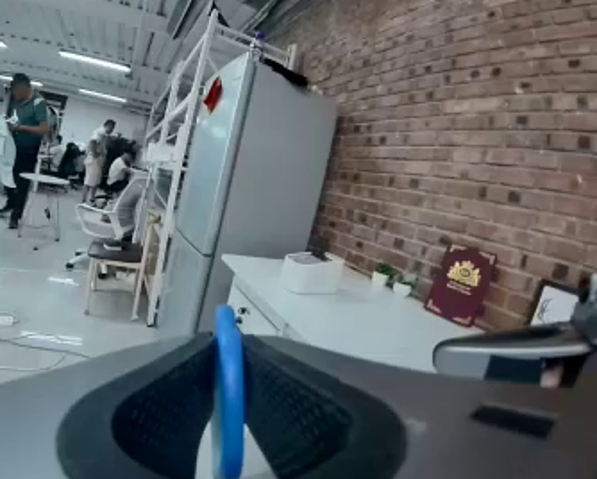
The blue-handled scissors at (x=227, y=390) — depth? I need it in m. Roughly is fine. Around 0.10 metres
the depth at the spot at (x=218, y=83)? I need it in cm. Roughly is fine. Around 107 centimetres
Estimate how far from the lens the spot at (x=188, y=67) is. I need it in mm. Around 1838 millimetres
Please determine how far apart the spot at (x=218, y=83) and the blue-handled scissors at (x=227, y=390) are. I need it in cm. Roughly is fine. Around 128 centimetres
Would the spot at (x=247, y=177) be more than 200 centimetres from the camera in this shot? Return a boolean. False
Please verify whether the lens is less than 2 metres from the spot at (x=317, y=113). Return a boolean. True
